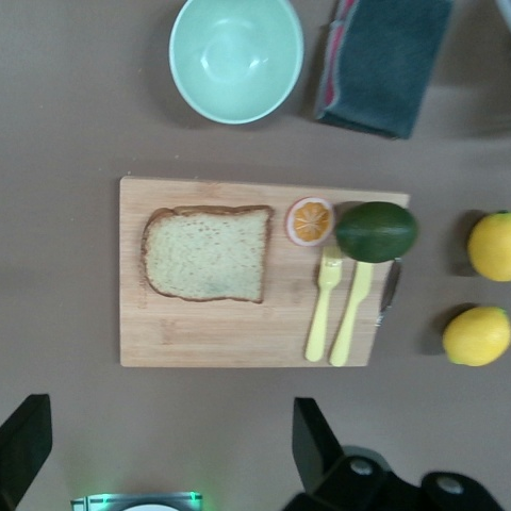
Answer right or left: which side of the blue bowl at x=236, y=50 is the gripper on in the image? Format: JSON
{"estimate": "left"}
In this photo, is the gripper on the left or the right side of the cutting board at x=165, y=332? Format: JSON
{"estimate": "right"}
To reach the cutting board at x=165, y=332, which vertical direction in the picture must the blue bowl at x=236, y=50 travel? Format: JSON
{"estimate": "down"}
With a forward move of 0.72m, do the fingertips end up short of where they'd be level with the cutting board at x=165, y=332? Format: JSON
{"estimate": false}
